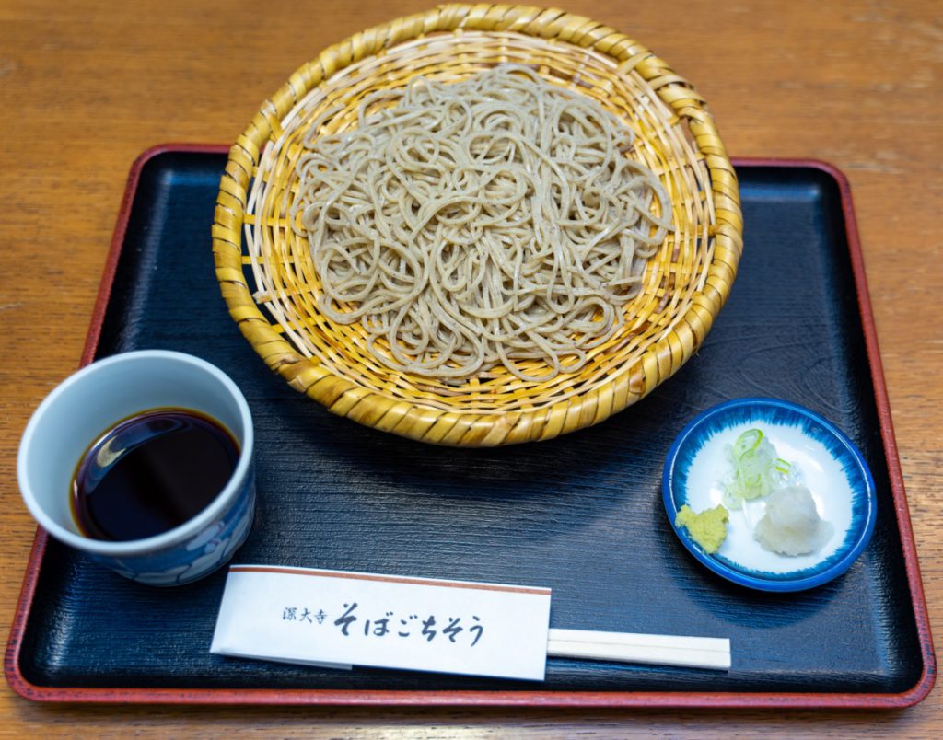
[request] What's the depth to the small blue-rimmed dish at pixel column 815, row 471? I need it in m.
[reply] 0.504 m
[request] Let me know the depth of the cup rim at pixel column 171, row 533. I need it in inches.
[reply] 16.9 in
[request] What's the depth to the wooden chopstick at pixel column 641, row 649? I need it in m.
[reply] 0.474 m
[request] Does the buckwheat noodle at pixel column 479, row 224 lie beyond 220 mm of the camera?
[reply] yes
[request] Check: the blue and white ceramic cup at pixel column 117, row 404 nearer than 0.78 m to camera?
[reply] yes
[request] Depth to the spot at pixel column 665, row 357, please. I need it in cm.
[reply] 47.9 cm
